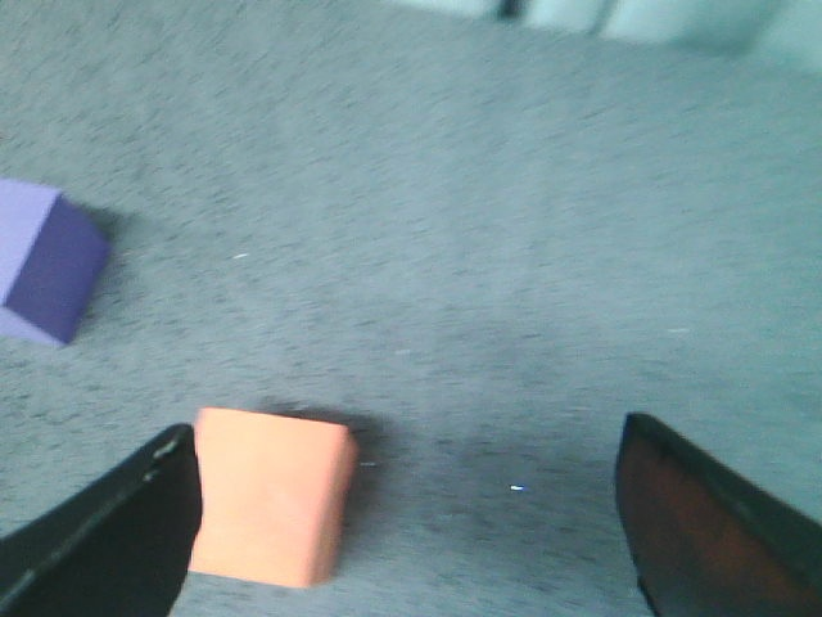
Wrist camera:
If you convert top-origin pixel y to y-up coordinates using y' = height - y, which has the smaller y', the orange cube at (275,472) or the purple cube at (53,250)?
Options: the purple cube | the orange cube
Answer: the orange cube
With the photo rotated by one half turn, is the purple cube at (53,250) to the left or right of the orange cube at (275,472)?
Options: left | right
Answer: right
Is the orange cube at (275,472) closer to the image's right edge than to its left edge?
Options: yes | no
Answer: no
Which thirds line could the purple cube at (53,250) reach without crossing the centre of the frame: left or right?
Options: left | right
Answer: left
